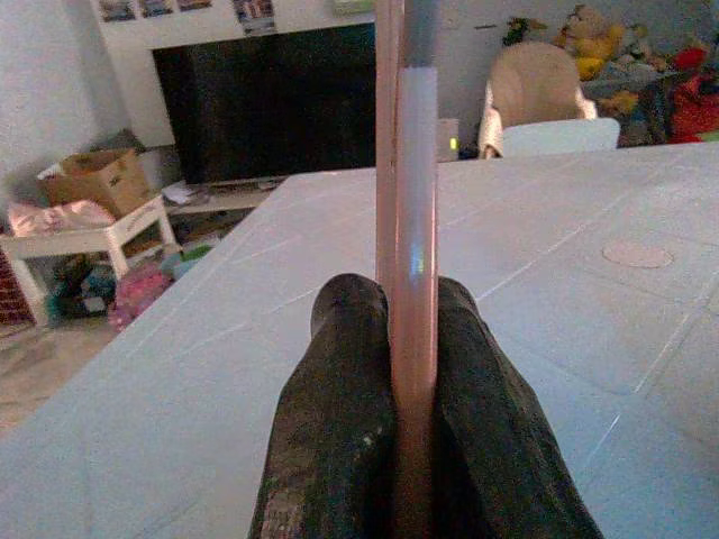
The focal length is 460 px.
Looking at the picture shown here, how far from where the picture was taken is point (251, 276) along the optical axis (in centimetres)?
41.1

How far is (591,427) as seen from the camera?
0.709 feet

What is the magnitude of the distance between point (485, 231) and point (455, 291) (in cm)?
38.6

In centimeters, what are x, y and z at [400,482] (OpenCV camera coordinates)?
(0.5, 3.0, 6.3)

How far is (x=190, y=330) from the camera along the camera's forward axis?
33.3cm

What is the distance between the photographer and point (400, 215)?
0.226ft

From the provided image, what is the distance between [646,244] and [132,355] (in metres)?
0.419

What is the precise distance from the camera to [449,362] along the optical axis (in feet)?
0.214

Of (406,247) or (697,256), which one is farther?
(697,256)

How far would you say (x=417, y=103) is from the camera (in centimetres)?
7.1

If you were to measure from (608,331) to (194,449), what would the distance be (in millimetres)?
249

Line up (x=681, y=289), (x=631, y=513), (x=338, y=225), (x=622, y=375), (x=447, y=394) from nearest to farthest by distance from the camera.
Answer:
(x=447, y=394) → (x=631, y=513) → (x=622, y=375) → (x=681, y=289) → (x=338, y=225)

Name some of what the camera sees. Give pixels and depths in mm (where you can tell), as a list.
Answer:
- chair (538, 96)
- pink bar (406, 203): 69 mm
- cardboard box (96, 180)
- black TV (271, 101)

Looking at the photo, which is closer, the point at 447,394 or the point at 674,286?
the point at 447,394

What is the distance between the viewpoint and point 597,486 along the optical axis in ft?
0.615

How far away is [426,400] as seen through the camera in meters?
0.063

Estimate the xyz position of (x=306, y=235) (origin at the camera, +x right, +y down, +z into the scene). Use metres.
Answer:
(-0.062, -0.033, 0.498)

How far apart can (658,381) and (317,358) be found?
0.795 ft
